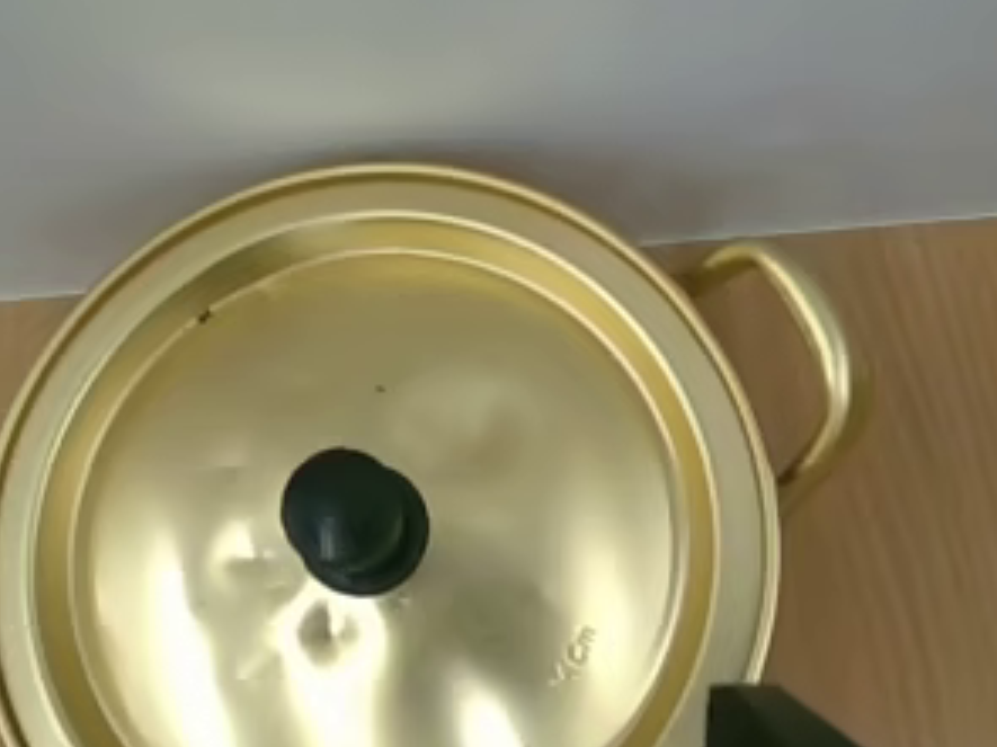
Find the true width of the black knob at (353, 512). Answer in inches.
Maybe 1.2 in.
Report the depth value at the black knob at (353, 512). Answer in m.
Somewhere near 0.260 m.
